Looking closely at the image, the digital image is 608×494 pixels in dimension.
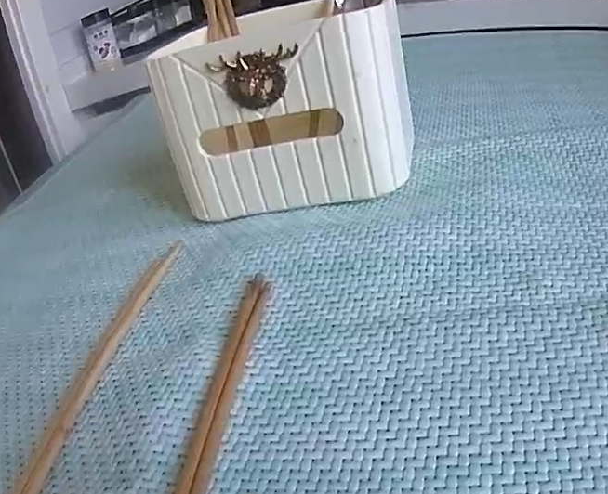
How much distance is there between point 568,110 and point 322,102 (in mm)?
250

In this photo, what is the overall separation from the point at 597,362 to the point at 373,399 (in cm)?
9.5

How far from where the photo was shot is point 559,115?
1.491 ft

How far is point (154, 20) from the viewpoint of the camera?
3.543 ft

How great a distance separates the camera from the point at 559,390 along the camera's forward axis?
0.664ft

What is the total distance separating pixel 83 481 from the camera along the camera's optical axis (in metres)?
0.228

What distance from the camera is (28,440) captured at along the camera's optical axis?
0.265 meters

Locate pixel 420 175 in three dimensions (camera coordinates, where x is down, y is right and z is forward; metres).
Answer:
(-0.051, 0.080, 0.397)

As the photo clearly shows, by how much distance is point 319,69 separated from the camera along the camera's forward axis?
0.336 m

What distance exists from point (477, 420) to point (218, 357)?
12.7 centimetres

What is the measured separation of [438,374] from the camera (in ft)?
0.745

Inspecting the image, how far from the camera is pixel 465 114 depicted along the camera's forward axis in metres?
0.487

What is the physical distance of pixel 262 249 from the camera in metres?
0.342

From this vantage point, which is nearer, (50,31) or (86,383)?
(86,383)

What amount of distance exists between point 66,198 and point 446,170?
0.400 metres

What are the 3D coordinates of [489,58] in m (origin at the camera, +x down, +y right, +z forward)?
(-0.233, 0.208, 0.637)

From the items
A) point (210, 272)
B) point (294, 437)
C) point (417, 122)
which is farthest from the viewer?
point (417, 122)

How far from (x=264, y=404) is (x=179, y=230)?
8.29 inches

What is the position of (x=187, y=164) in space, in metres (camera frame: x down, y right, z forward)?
(-0.058, -0.081, 0.388)

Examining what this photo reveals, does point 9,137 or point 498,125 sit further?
point 9,137

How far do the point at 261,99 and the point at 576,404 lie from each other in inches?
10.04

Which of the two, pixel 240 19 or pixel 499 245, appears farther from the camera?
pixel 240 19

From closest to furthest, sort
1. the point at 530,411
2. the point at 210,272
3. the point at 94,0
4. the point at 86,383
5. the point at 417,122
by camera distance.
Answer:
1. the point at 530,411
2. the point at 86,383
3. the point at 210,272
4. the point at 417,122
5. the point at 94,0
